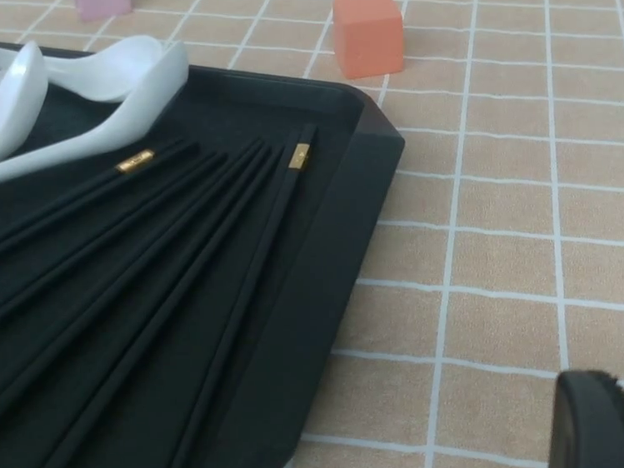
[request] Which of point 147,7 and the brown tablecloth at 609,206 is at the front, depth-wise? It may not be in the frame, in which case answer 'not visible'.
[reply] In the depth comparison of point 147,7 and the brown tablecloth at 609,206, the closer one is the brown tablecloth at 609,206.
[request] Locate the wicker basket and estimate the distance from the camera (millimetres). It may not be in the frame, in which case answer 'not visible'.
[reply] not visible
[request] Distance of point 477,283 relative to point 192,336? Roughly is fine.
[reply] The distance of point 192,336 from point 477,283 is about 127 mm.
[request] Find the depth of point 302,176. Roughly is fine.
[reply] The range from the camera to point 302,176 is 393 mm.
